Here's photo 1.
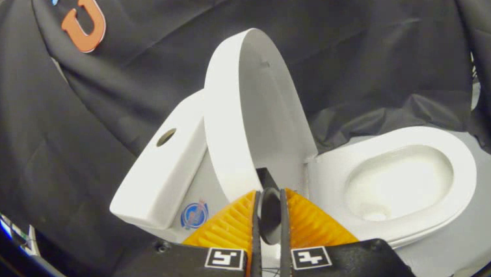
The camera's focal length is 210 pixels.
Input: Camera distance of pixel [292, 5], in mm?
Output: 597 mm
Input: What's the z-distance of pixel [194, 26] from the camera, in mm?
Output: 667 mm
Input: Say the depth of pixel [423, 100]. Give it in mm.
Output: 737 mm
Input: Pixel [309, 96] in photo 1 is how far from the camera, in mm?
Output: 881 mm
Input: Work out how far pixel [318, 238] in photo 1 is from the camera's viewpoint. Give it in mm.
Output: 90 mm
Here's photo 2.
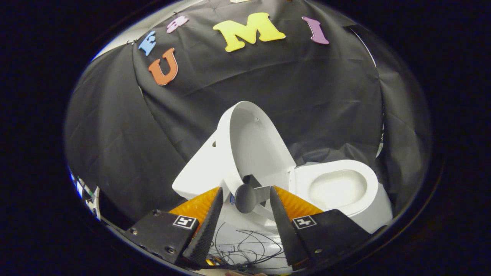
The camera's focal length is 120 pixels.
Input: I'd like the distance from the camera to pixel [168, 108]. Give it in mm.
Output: 793 mm
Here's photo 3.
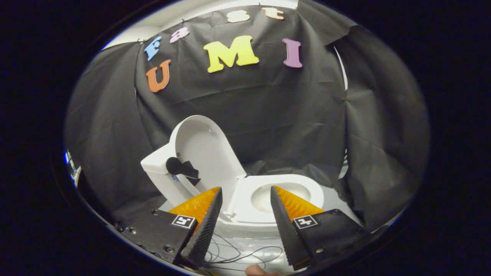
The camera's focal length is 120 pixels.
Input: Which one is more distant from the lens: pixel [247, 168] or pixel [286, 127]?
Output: Pixel [247, 168]
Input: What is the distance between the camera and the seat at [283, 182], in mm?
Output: 518 mm
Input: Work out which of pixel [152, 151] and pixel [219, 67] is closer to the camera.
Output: Pixel [219, 67]
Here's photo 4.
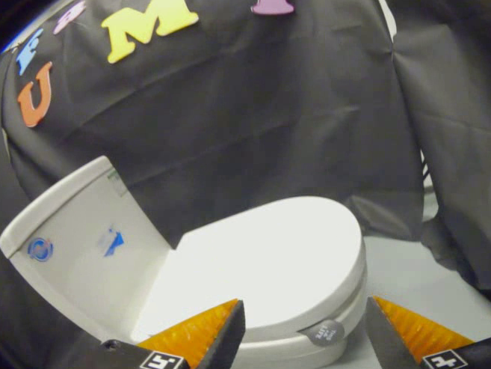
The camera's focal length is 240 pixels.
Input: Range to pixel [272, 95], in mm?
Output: 851 mm
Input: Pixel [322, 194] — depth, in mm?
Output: 982 mm
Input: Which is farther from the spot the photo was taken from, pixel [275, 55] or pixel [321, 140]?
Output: Pixel [321, 140]
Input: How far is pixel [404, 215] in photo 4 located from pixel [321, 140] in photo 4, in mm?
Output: 482 mm
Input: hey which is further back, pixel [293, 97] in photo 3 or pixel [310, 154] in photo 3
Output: Pixel [310, 154] in photo 3
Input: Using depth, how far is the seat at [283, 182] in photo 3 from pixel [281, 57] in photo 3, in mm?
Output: 930 mm
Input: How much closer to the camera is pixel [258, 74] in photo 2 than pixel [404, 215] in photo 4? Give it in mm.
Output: 133 mm
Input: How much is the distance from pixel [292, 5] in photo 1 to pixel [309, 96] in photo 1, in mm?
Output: 456 mm
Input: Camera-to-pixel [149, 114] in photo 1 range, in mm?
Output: 949 mm
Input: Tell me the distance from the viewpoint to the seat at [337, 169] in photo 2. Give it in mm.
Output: 401 mm
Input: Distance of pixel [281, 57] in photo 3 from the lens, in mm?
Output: 682 mm
